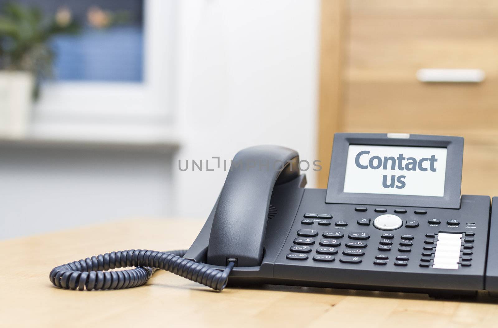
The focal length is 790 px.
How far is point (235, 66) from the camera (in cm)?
164.8
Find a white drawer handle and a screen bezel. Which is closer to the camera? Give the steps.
White drawer handle: pixel (450, 75), depth ≈ 158.0 cm
Screen bezel: pixel (396, 199), depth ≈ 70.8 cm
Comparison: 70.8 < 158.0
Closer: screen bezel
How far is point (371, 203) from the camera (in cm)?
71.1
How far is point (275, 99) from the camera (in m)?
1.63
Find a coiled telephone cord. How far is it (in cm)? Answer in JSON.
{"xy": [138, 274], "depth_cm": 66.0}
